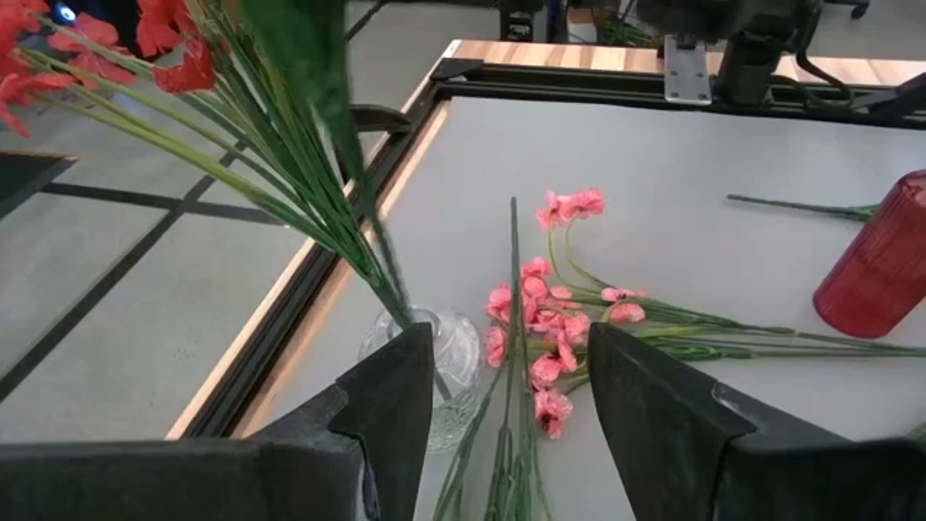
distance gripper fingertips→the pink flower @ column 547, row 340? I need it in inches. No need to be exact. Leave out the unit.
9

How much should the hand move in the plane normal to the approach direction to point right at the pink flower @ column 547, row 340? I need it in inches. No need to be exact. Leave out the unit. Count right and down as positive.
[2, 4]

